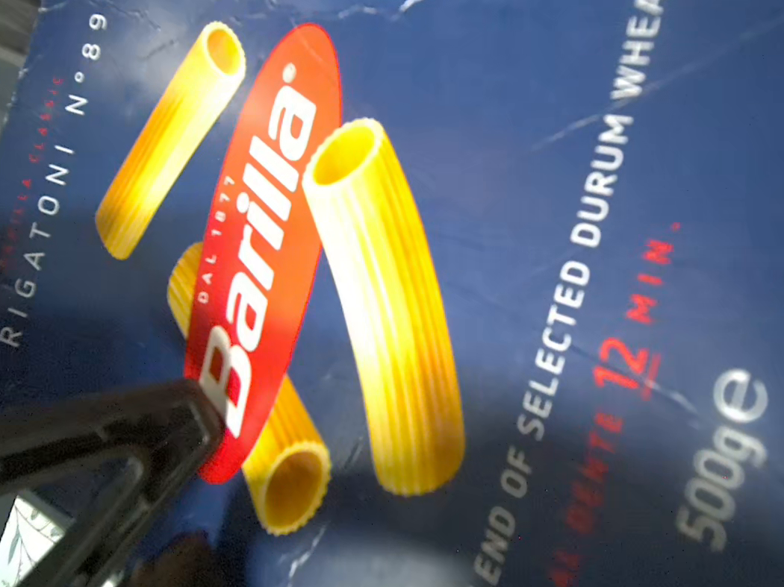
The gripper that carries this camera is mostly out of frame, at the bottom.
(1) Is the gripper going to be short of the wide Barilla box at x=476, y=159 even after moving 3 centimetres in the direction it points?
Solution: No
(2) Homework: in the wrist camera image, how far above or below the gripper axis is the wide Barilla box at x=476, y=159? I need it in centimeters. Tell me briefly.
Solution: 6.8 centimetres up.
